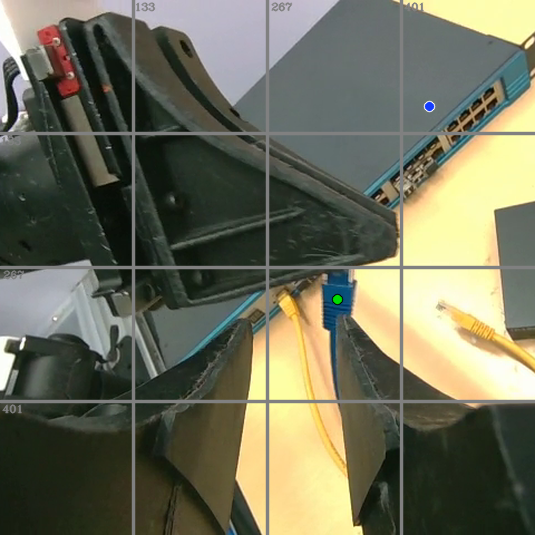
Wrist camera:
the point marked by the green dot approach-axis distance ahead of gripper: 2.0 cm.
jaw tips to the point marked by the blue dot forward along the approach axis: 28.8 cm.
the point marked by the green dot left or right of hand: Right.
